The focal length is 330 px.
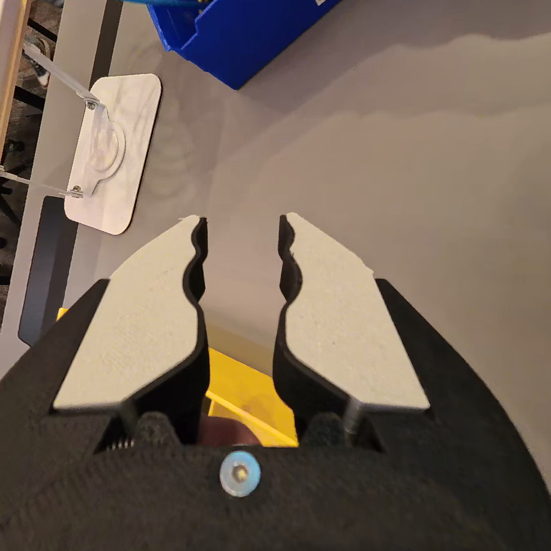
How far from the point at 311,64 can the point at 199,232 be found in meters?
0.287

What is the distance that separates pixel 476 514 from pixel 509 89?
11.49 inches

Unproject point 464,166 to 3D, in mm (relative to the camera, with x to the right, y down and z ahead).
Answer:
(141, -85, 258)

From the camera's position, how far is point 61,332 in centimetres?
7.3

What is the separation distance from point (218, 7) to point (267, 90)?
9.7 centimetres

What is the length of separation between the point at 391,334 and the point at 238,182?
0.299m

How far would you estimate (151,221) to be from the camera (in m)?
0.406

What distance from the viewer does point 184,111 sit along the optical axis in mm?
385

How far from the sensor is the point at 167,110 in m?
0.399

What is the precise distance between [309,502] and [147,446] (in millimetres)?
27

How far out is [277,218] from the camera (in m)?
0.327

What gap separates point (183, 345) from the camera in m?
0.073

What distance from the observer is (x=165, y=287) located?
87 millimetres

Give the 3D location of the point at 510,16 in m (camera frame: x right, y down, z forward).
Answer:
(0.171, -0.193, 0.244)

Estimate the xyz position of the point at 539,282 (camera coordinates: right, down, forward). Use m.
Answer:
(0.173, 0.002, 0.241)

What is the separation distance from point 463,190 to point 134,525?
0.283 meters

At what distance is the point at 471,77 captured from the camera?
25.6 cm

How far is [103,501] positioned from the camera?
47 millimetres
